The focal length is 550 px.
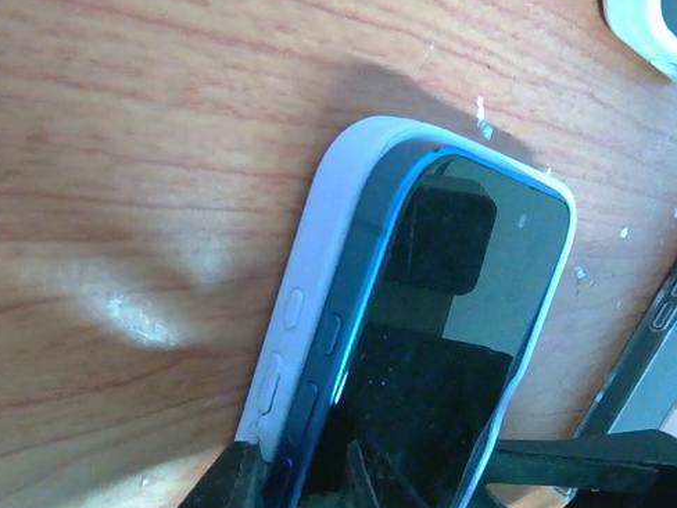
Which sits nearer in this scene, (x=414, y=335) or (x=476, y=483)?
(x=414, y=335)

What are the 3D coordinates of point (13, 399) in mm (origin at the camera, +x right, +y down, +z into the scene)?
(-46, 20, 72)

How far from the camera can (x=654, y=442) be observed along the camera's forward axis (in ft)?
0.55

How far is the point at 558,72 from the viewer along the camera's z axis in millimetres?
131

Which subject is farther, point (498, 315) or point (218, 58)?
point (498, 315)

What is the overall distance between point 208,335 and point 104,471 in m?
0.03

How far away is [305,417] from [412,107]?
0.06 m

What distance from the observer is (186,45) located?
0.07 meters

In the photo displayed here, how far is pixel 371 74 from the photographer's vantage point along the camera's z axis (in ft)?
0.31

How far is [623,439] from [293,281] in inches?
5.12

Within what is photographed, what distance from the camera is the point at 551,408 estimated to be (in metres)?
0.20

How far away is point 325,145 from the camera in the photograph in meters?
0.09

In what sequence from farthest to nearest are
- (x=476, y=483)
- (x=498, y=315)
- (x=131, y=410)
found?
(x=476, y=483) > (x=498, y=315) > (x=131, y=410)

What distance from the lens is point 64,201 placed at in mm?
68

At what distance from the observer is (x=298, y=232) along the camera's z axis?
0.09m

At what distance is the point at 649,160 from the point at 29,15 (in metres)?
0.18

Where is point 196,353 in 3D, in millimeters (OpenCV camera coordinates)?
(-24, 17, 90)

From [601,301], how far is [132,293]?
0.17 m

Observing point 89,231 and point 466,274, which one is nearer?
point 89,231

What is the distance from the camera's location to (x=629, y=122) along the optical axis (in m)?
0.16

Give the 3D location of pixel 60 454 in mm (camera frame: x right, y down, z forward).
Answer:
(-43, 31, 79)

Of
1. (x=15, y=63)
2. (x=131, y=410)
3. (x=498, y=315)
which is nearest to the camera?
(x=15, y=63)
